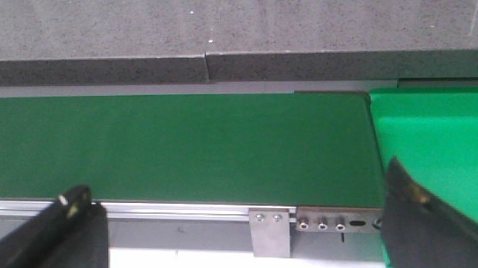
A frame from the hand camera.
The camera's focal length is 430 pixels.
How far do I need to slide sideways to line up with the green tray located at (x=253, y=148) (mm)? right 16 mm
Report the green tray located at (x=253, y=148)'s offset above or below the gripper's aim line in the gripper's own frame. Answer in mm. down 122 mm
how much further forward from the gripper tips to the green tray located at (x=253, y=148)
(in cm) 27.0 cm
